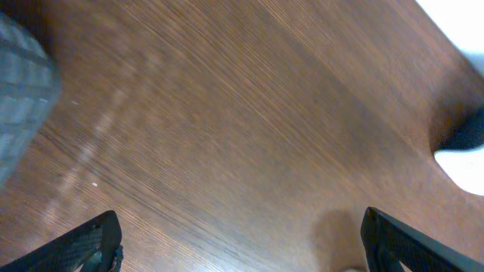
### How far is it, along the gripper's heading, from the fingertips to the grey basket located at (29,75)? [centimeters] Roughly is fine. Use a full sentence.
The forward offset of the grey basket located at (29,75) from the gripper's fingertips along the gripper's pointing direction is 11 centimeters.

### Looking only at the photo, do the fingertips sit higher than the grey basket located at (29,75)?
No.

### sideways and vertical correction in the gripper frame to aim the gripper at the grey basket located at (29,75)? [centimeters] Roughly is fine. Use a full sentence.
To line the gripper up with the grey basket located at (29,75) in its own frame, it should move 16 centimeters to the left and 3 centimeters up.

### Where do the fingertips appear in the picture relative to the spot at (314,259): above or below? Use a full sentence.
The fingertips appear above the spot at (314,259) in the picture.

